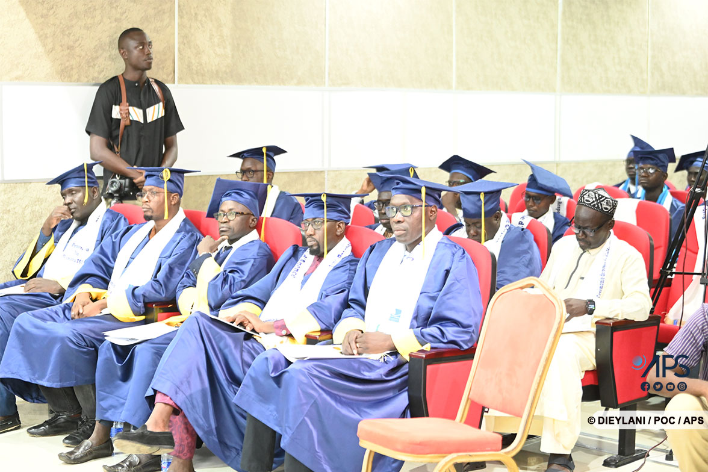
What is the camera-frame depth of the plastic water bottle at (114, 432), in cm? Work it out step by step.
Edges: (118, 421), (114, 455)
Real size parallel to the image plane ≈ 17.2 cm
Size in pixels = √((118 - 114)² + (455 - 421)²) = 34 px
Focal length ≈ 860 px
Depth = focal length × real size / size in pixels = 860 × 17.2 / 34 = 435.1 cm
